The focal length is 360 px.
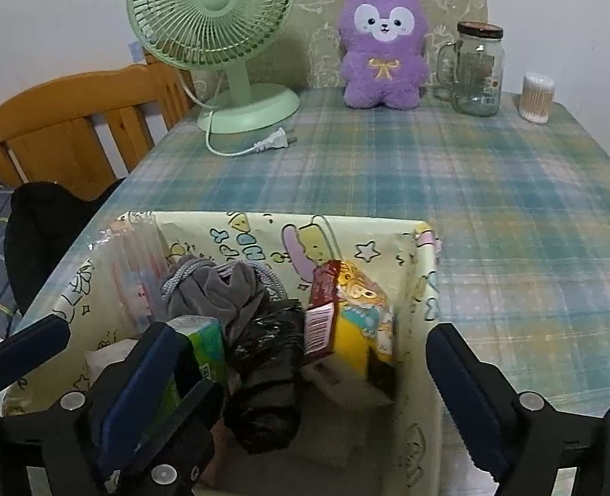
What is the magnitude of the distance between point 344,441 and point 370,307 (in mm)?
76

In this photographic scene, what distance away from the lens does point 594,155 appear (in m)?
0.381

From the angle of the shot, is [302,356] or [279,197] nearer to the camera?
[302,356]

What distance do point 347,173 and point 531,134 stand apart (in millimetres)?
300

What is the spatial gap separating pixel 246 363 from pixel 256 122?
42.5cm

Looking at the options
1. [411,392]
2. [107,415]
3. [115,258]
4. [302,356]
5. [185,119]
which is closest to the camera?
[107,415]

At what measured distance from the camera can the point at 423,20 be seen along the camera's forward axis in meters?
0.450

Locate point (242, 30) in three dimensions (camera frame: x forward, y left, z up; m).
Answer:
(0.386, 0.078, 0.274)

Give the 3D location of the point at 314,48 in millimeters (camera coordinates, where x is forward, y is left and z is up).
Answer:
(565, -18, 354)

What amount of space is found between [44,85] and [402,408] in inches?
37.53

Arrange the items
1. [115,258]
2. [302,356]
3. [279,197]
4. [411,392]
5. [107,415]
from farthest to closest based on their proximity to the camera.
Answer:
1. [279,197]
2. [115,258]
3. [302,356]
4. [411,392]
5. [107,415]

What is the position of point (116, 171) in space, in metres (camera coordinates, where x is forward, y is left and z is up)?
(0.816, 0.489, 0.193)

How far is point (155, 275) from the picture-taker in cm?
21.5

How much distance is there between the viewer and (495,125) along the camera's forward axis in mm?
457

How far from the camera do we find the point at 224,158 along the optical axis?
458mm

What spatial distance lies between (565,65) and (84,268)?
0.774 meters

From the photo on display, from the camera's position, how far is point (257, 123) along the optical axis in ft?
1.685

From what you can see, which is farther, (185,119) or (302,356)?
(185,119)

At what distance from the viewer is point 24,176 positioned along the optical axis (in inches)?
34.16

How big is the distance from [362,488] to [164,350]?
147 mm

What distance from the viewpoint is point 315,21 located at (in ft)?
1.731

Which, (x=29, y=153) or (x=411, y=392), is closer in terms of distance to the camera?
(x=411, y=392)

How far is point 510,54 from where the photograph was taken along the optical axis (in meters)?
0.494
